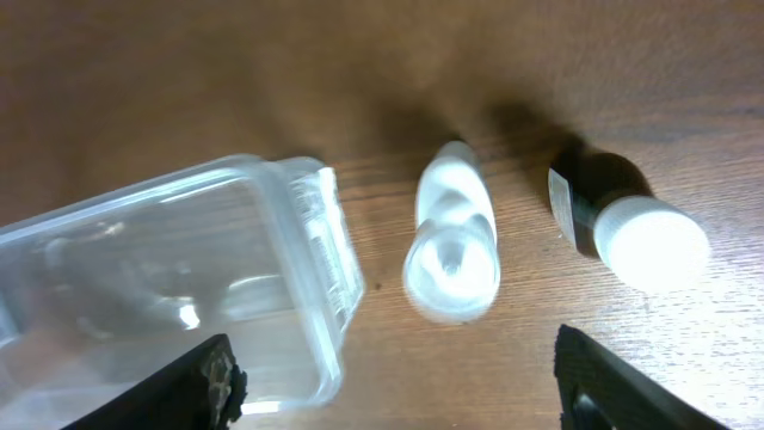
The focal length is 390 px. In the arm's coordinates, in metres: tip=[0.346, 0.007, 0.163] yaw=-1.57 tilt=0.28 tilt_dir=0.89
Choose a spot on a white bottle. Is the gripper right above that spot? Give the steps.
White bottle: at (451, 274)
Spot straight below the gripper: (436, 203)
Error right in the picture ≈ 0.015 m
Error up in the picture ≈ -0.004 m
Picture right, in the arm's axes = (cos(yaw), sin(yaw)) = (cos(-1.57), sin(-1.57)) = (0.001, -1.000)
Picture up, in the arm's axes = (-sin(yaw), cos(yaw)) = (1.000, 0.001)
Move = error right * picture right + error up * picture up = 0.015 * (0.001, -1.000) + (-0.004) * (1.000, 0.001) = (-0.004, -0.015) m
New position = tip + move = (0.346, 0.007) + (-0.004, -0.015) = (0.342, -0.008) m
Length of the move = sqrt((-0.004)^2 + (-0.015)^2) = 0.016 m
Lined up (within 0.02 m)? 0.016 < 0.02, so yes
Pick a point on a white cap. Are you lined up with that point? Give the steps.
White cap: at (651, 240)
Spot straight below the gripper: (436, 203)
Error right in the picture ≈ 0.081 m
Error up in the picture ≈ 0.016 m (measured in the arm's xy plane; from this camera angle, the point appears below the landing spot)
Picture right, in the arm's axes = (cos(yaw), sin(yaw)) = (cos(-1.57), sin(-1.57)) = (0.001, -1.000)
Picture up, in the arm's axes = (-sin(yaw), cos(yaw)) = (1.000, 0.001)
Move = error right * picture right + error up * picture up = 0.081 * (0.001, -1.000) + 0.016 * (1.000, 0.001) = (0.016, -0.081) m
New position = tip + move = (0.346, 0.007) + (0.016, -0.081) = (0.362, -0.074) m
Length of the move = sqrt(0.016^2 + (-0.081)^2) = 0.083 m
Lined up (within 0.02 m)? 0.083 >= 0.02, so no
